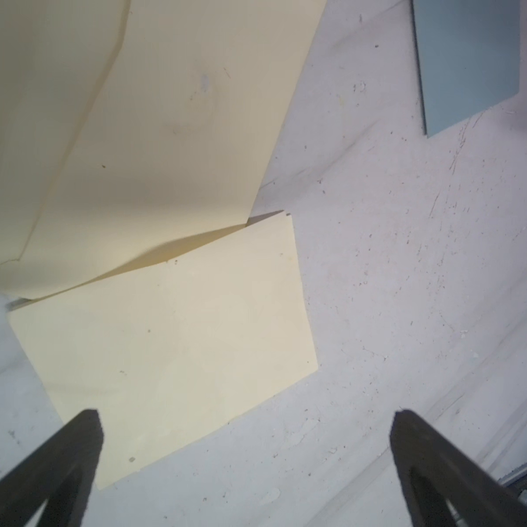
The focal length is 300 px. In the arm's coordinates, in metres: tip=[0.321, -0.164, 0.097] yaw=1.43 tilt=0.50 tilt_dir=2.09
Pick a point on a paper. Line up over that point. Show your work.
Paper: pixel (171, 344)
Spot straight below the gripper: (195, 332)
Error right in the picture: about -0.013 m
Error up in the picture: about -0.005 m
Picture right, in the arm's axes = (cos(yaw), sin(yaw)) = (cos(1.43), sin(1.43)) = (0.140, 0.990)
Picture up, in the arm's axes = (-sin(yaw), cos(yaw)) = (-0.990, 0.140)
Move = error right * picture right + error up * picture up = -0.013 * (0.140, 0.990) + (-0.005) * (-0.990, 0.140) = (0.003, -0.014) m
Goal = tip + move = (0.321, -0.164) + (0.003, -0.014) = (0.324, -0.178) m
Length of the move = sqrt(0.003^2 + (-0.014)^2) = 0.014 m
Lined up before the move (within 0.02 m)? 0.014 < 0.02, so yes
